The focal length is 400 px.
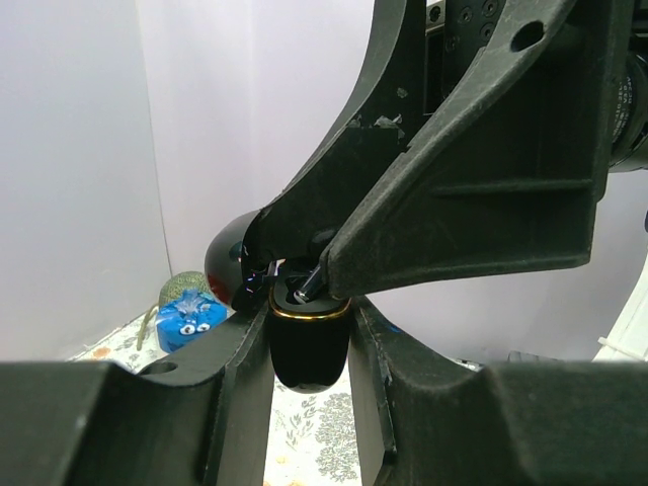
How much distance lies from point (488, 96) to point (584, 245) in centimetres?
5.4

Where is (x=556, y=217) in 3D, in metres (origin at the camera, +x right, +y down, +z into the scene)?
(0.073, -0.009, 0.120)

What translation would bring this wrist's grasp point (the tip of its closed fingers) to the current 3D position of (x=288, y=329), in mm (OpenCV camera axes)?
(-6, 4, -46)

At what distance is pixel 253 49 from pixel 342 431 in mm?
724

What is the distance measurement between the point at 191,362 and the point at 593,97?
123 millimetres

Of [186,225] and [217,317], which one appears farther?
[186,225]

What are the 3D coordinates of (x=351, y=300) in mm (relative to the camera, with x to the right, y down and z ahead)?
(11, 16, 122)

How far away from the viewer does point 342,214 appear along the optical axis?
0.14 meters

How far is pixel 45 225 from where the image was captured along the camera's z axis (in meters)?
0.65

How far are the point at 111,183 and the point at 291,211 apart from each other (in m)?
0.74

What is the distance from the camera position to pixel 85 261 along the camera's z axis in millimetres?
730

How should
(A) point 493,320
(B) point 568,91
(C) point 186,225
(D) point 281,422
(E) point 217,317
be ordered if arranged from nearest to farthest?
1. (D) point 281,422
2. (B) point 568,91
3. (E) point 217,317
4. (A) point 493,320
5. (C) point 186,225

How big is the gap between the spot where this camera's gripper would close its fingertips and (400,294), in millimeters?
626

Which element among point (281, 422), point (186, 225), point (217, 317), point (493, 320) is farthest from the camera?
point (186, 225)

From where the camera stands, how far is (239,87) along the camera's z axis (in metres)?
0.72

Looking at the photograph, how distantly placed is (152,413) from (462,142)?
99 mm

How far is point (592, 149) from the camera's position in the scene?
11.0 cm

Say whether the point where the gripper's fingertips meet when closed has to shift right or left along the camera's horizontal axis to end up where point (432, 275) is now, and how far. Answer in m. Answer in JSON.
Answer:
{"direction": "right", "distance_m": 0.032}

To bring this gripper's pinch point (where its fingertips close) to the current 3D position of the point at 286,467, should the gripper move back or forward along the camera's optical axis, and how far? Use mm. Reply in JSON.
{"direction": "forward", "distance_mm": 346}

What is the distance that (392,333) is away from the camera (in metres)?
0.10

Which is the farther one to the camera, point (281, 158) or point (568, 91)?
point (281, 158)

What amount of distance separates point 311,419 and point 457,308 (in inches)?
13.12

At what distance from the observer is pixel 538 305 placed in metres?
0.67

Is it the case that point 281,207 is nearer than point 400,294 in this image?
Yes

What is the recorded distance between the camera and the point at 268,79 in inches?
27.25

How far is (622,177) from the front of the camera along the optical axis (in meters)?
0.57

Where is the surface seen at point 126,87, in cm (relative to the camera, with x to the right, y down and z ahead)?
(-36.4, -30.5, 75.4)
